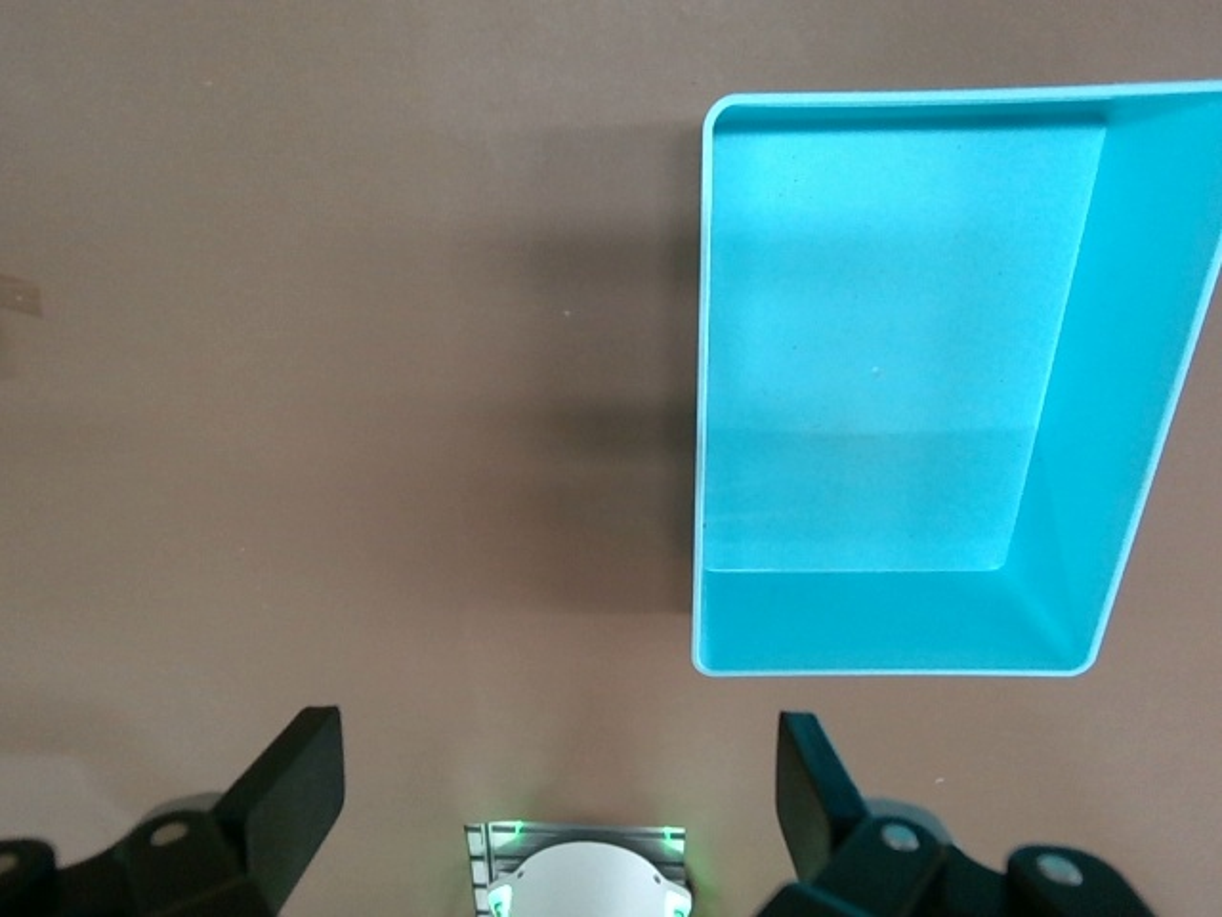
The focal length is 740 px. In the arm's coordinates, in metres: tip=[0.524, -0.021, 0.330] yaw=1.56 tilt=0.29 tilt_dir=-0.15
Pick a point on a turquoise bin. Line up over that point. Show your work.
Turquoise bin: pixel (957, 285)
Where the gripper would land: (614, 349)
Offset right in the image ~ 0.209 m
Offset up in the image ~ 0.040 m
Image right, in the arm's axes = (cos(yaw), sin(yaw)) = (cos(1.56), sin(1.56)) = (0.011, 1.000)
Image up, in the arm's axes = (-sin(yaw), cos(yaw)) = (-1.000, 0.011)
Move = offset right * image right + offset up * image up = 0.209 * (0.011, 1.000) + 0.040 * (-1.000, 0.011) = (-0.038, 0.209) m
Target = tip + move = (0.524, -0.021) + (-0.038, 0.209) = (0.486, 0.188) m
Distance to move = sqrt((-0.038)**2 + 0.209**2) = 0.212 m
Lined up before moving (within 0.02 m)? 0.212 >= 0.02, so no
